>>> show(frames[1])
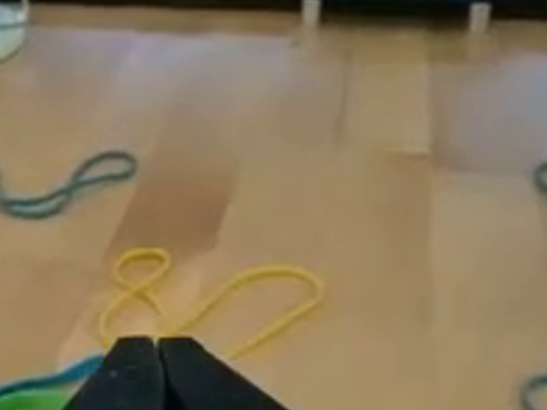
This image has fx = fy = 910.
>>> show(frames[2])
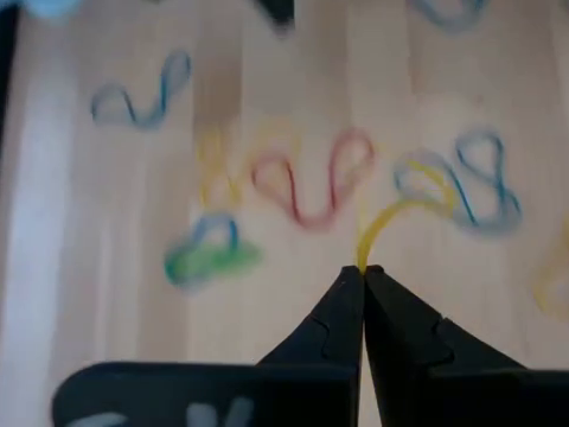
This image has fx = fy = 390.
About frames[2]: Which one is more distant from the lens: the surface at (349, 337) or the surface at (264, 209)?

Of the two, the surface at (349, 337) and the surface at (264, 209), the farther is the surface at (264, 209).

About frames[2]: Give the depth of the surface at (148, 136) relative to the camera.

Seen from the camera, the surface at (148, 136) lies at a depth of 0.359 m.

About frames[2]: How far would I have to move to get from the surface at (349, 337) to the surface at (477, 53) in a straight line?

The distance from the surface at (349, 337) to the surface at (477, 53) is 0.270 m.

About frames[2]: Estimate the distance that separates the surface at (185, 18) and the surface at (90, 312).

A string stretched from the surface at (185, 18) to the surface at (90, 312) would measure 0.281 m.

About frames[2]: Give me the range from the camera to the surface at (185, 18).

The surface at (185, 18) has a depth from the camera of 0.371 m.

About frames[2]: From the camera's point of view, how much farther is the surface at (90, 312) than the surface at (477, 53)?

Subtracting the depth of the surface at (477, 53) from that of the surface at (90, 312) gives 0.082 m.

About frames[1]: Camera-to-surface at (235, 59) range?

The camera is separated from the surface at (235, 59) by 0.594 m.

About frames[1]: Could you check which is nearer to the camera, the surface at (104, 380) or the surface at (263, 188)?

Checking the surface at (104, 380) against the surface at (263, 188), the one with less depth is the surface at (104, 380).

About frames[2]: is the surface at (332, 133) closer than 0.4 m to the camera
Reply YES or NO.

YES.

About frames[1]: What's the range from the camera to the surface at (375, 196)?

The camera depth at the surface at (375, 196) is 0.462 m.

